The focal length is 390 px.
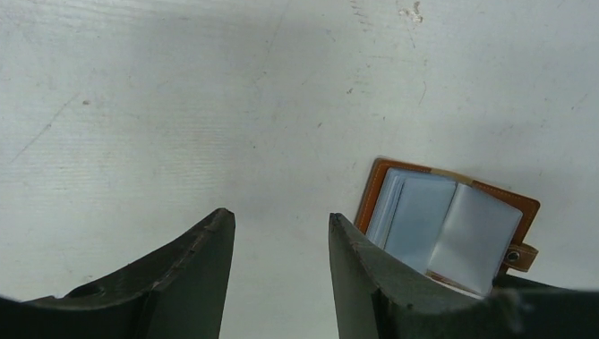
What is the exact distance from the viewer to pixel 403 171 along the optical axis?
1.066ft

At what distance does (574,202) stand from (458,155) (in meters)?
0.176

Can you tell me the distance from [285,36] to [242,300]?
0.711 feet

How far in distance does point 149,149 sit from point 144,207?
1.73 inches

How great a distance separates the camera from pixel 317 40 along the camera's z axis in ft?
0.900

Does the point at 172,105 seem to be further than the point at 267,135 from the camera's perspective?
No

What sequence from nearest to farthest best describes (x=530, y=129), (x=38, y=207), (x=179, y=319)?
(x=179, y=319)
(x=38, y=207)
(x=530, y=129)

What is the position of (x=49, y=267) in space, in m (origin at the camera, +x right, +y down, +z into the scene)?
(-0.178, 0.070, 0.270)

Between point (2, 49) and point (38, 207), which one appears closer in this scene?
point (2, 49)

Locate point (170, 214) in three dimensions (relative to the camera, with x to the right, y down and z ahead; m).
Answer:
(-0.095, 0.033, 0.284)

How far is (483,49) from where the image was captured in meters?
0.319

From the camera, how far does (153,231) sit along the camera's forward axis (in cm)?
28.4

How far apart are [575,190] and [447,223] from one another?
17.3 cm

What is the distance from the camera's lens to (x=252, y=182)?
0.969 feet

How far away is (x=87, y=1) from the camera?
22.4cm

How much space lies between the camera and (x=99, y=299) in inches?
2.55

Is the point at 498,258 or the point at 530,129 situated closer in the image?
the point at 498,258

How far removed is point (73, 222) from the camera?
0.264 metres

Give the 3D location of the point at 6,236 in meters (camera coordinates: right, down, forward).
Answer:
(-0.197, 0.045, 0.254)

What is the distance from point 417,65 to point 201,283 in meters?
0.261

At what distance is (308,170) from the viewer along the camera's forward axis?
0.307m

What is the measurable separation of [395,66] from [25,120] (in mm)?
256

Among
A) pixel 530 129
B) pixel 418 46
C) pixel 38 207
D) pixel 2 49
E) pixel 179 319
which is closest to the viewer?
pixel 179 319
